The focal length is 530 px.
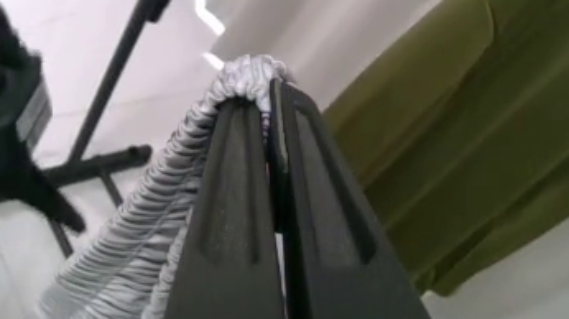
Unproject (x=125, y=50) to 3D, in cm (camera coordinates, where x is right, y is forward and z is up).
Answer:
(-25.3, 82.2, 17.5)

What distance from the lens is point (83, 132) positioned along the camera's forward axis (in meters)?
0.951

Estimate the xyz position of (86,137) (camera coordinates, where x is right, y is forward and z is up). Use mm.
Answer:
(-369, 963, 41)

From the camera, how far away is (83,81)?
1.214m

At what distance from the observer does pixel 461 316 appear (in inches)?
50.29

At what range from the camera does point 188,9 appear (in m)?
1.589

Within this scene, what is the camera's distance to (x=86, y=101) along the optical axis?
1187 millimetres

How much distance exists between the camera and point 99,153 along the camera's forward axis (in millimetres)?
1121

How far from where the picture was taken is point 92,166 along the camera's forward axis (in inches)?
42.11

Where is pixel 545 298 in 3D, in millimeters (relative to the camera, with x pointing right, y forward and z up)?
(512, 1145, -272)

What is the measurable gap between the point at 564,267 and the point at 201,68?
960mm

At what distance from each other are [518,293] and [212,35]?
3.314ft

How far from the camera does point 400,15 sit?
46.30 inches

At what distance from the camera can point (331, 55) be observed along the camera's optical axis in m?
1.313

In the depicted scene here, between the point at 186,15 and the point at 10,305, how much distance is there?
38.97 inches
